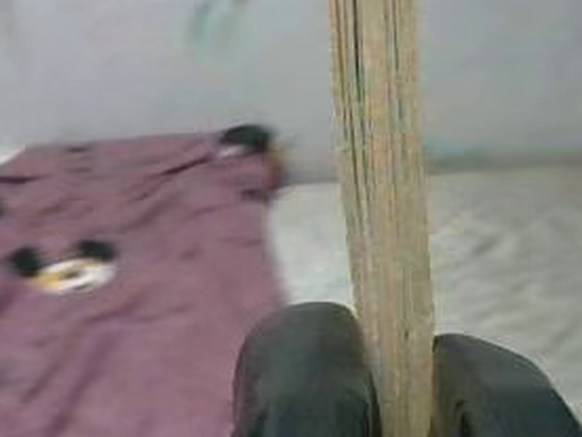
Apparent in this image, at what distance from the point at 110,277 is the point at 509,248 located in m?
0.516

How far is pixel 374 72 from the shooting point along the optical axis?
0.303 ft

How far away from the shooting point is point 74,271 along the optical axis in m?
1.053

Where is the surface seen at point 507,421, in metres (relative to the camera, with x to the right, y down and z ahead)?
(0.019, 0.017, 0.071)

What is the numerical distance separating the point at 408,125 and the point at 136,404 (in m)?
0.747

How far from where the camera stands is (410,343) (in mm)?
89

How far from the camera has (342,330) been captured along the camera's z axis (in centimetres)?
8.6

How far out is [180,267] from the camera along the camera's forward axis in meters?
1.065

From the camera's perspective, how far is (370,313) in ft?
0.297

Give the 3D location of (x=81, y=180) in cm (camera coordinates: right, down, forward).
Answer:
(-30.5, -5.3, 127.9)

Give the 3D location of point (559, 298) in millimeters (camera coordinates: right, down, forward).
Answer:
(313, 94, 979)

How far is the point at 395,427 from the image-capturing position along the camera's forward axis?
0.286 ft

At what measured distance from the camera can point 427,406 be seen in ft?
0.288

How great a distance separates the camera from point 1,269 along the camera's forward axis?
105.6 cm

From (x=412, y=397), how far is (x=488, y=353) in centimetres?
1.0
